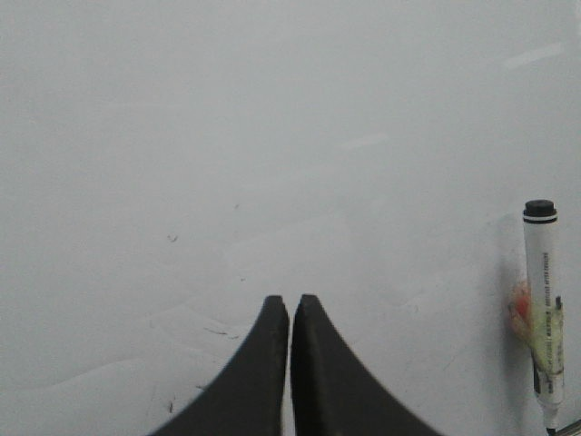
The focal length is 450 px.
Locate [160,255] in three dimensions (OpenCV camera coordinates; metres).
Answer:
(-0.055, 0.023, 0.187)

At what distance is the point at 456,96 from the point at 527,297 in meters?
0.112

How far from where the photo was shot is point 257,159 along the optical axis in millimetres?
193

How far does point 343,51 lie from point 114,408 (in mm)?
181

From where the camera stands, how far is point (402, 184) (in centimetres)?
20.9

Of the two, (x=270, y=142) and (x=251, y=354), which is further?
(x=270, y=142)

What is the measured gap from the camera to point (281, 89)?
0.193 m

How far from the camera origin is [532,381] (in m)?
0.249

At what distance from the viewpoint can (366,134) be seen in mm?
203

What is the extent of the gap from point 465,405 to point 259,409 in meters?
0.212

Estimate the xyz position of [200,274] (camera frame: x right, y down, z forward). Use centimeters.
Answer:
(-3.9, 3.2, 19.1)

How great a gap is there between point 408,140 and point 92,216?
5.55 inches

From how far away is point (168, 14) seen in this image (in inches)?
7.12

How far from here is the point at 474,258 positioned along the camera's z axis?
0.226 metres

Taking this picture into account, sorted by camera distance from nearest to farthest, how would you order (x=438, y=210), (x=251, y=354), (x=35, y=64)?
(x=251, y=354), (x=35, y=64), (x=438, y=210)

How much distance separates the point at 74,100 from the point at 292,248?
0.107 m

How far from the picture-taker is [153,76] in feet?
0.598

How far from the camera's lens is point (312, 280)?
0.204m

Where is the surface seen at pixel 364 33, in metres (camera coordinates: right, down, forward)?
(0.032, -0.074, 0.199)

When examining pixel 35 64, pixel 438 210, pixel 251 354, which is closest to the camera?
pixel 251 354

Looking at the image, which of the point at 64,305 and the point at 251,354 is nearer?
the point at 251,354

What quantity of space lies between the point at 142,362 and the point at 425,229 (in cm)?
14.0
